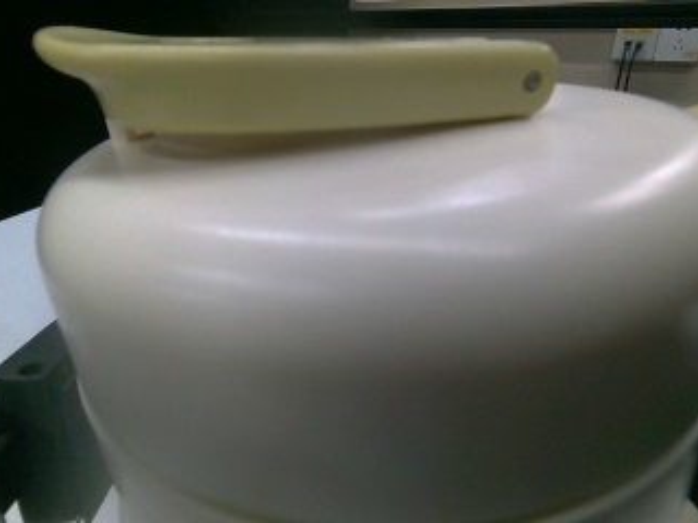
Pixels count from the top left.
Question: If I'm looking through this camera, how far away is the spot at pixel <131, 314>?
Answer: 5.1 cm.

Question: If I'm looking through this camera, how far away is the lid near <330, 90>?
Answer: 5.9 cm.

Question: If I'm looking through this camera, how far away is the spot at pixel <413, 77>?
Answer: 6.0 cm.

Question: If I'm looking through this camera, how far away is the spot at pixel <483, 112>?
Answer: 6.6 cm.

Question: If I'm looking through this camera, how far away is the spot at pixel <319, 75>?
Answer: 5.8 cm.

Question: If I'm looking through this camera, how far away is the spot at pixel <679, 53>?
Answer: 110.1 cm.

Question: how far away is the spot at pixel <31, 406> from the camera in this shot
Answer: 6.3 cm.

Question: If you stretched a string from the lid near <330, 90> straight to the spot at pixel <413, 77>, how long would it be?
Answer: 1.1 cm.

